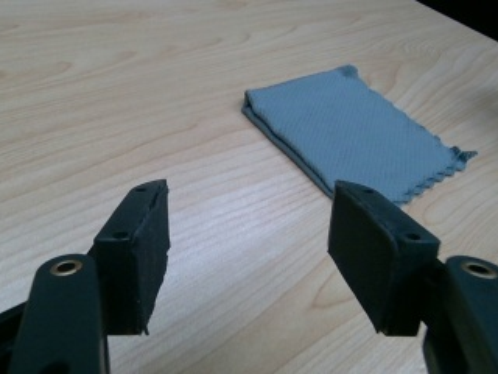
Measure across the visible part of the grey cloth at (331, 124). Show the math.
Real span ≈ 12.4 cm
Edges: (276, 85), (424, 189)
Span in pixels = √((424 - 276)² + (189 - 85)²) = 181 px
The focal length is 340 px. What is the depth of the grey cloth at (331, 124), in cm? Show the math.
Distance from the camera = focal length × real span / span in pixels = 340 × 12.4 / 181 = 23.3 cm
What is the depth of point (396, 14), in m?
0.44
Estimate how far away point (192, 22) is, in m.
0.32
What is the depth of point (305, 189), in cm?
19.9
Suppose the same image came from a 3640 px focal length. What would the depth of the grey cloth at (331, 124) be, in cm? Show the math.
Distance from the camera = focal length × real span / span in pixels = 3640 × 12.4 / 181 = 249.4 cm
